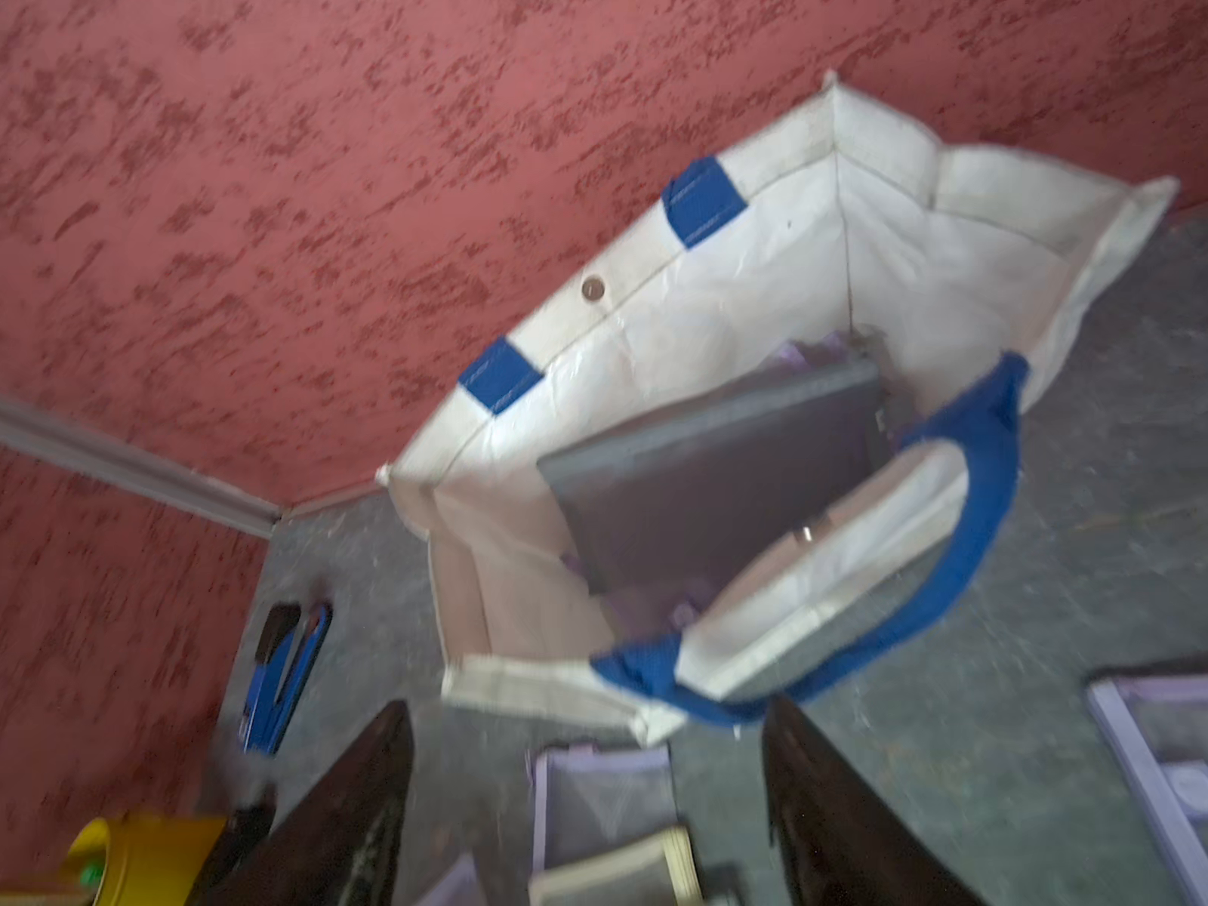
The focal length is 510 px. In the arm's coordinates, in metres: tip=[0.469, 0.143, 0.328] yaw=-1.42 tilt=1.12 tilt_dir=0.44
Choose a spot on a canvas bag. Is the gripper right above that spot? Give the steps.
Canvas bag: at (882, 203)
Where the gripper would land: (834, 779)
Offset right in the picture ≈ 0.106 m
Offset up in the picture ≈ 0.225 m
Picture right, in the arm's axes = (cos(yaw), sin(yaw)) = (cos(-1.42), sin(-1.42)) = (0.150, -0.989)
Picture up, in the arm's axes = (-sin(yaw), cos(yaw)) = (0.989, 0.150)
Move = offset right * picture right + offset up * picture up = 0.106 * (0.150, -0.989) + 0.225 * (0.989, 0.150) = (0.238, -0.071) m
New position = tip + move = (0.469, 0.143) + (0.238, -0.071) = (0.707, 0.072) m
Distance to move = sqrt(0.238^2 + (-0.071)^2) = 0.248 m
Lined up (within 0.02 m)? 0.248 >= 0.02, so no
